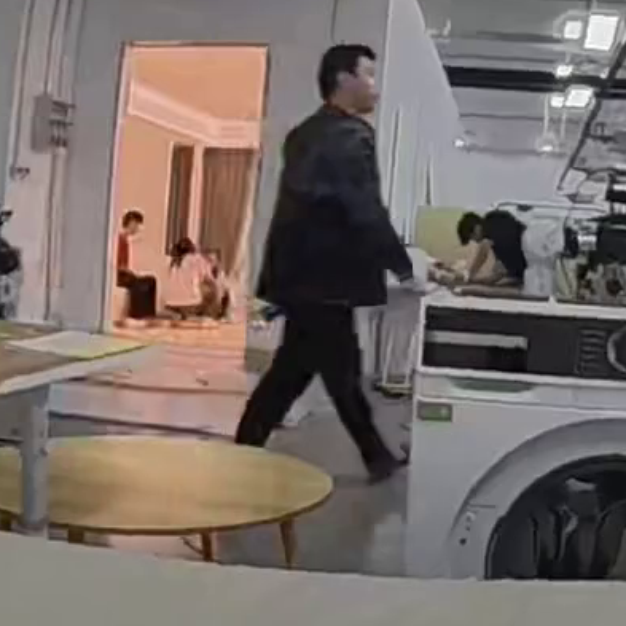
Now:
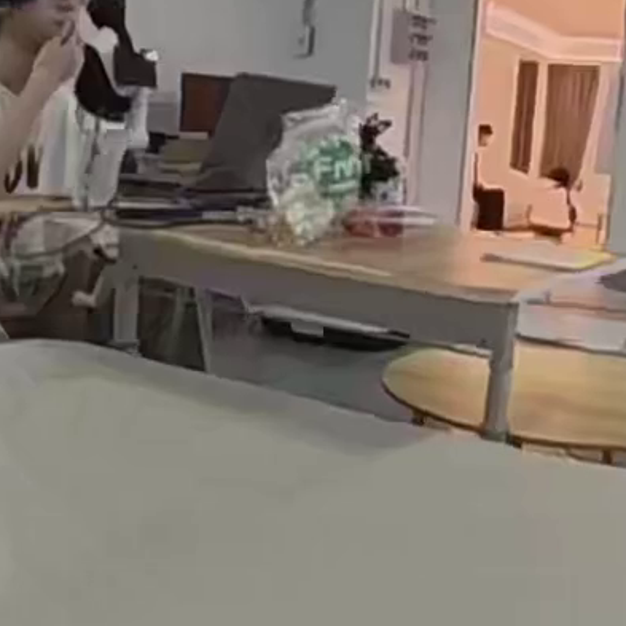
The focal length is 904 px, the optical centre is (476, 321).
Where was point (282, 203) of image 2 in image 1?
out of view
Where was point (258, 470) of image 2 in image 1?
out of view
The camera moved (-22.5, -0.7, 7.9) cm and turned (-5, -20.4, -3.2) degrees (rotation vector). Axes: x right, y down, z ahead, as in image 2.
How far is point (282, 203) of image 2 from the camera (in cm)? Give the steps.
Same point in image 1: out of view, so can't triangulate
Depth by eye ~ 113.8 cm
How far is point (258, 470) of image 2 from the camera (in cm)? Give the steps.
Same point in image 1: out of view, so can't triangulate
Depth by eye ~ 81.7 cm
